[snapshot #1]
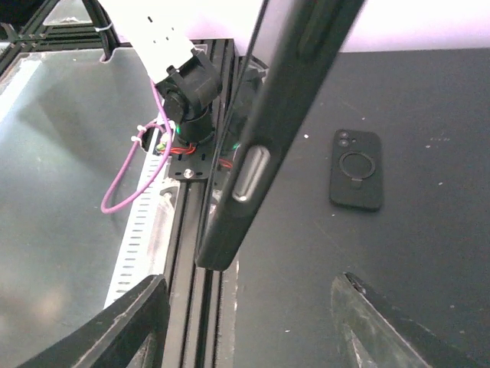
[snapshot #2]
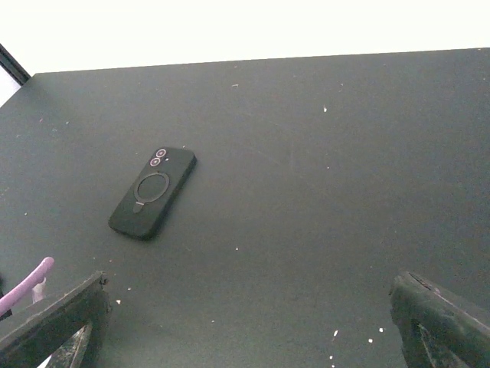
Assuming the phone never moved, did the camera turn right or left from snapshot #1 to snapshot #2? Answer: right
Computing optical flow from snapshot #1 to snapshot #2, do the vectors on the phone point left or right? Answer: left
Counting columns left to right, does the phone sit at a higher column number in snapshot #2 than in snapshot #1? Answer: no
